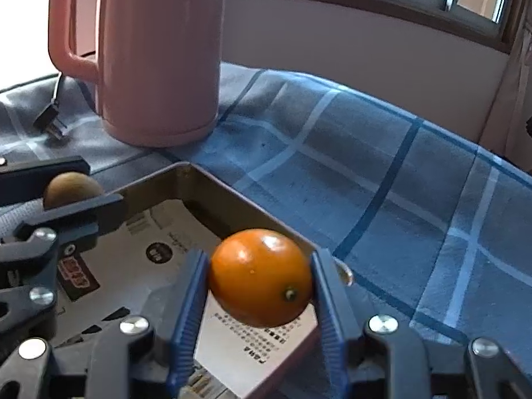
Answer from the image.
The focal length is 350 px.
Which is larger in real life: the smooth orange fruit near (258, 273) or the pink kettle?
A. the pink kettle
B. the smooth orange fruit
A. the pink kettle
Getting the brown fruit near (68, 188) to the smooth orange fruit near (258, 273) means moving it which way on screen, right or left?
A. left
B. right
B. right
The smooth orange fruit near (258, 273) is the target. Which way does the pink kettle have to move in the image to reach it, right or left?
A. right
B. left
A. right
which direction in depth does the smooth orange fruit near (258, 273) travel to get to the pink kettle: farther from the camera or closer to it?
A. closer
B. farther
B. farther
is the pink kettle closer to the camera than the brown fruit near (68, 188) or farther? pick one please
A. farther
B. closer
A. farther
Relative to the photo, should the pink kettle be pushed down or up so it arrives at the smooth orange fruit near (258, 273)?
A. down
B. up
A. down
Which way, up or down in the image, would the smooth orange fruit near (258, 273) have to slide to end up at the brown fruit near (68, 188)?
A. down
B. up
B. up
